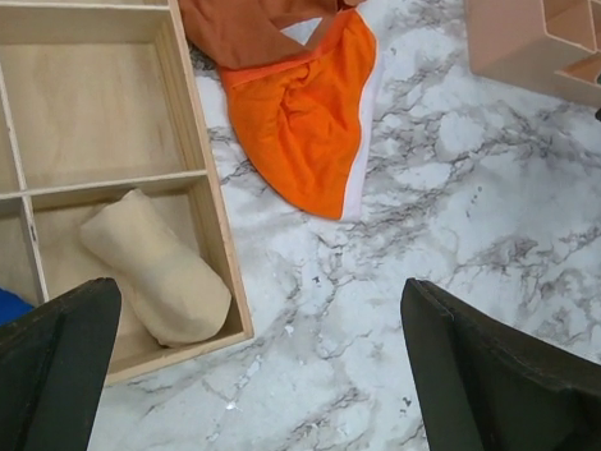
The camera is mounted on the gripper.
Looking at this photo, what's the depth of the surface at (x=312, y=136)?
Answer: about 41.6 cm
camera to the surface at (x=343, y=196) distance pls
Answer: about 42.7 cm
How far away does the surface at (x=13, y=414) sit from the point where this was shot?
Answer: about 8.8 cm
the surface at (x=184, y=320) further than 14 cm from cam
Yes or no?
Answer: yes
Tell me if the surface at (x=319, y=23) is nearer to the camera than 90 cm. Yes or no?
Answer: yes
